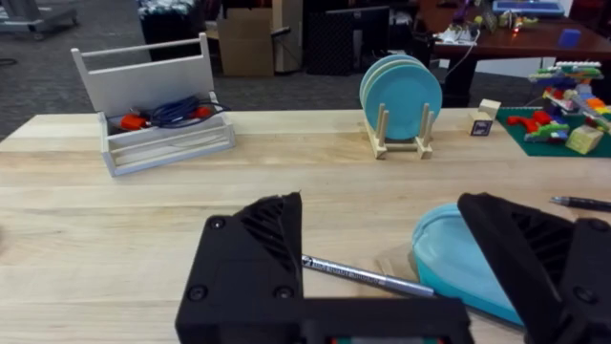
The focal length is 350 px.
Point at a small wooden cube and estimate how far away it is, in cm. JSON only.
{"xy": [584, 139], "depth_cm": 51.1}
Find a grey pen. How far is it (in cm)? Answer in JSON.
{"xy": [383, 281], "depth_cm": 33.8}
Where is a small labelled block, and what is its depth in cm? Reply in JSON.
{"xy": [489, 105], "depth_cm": 60.0}
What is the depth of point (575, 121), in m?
0.598
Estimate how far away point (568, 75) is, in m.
0.540
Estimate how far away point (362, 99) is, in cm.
54.2
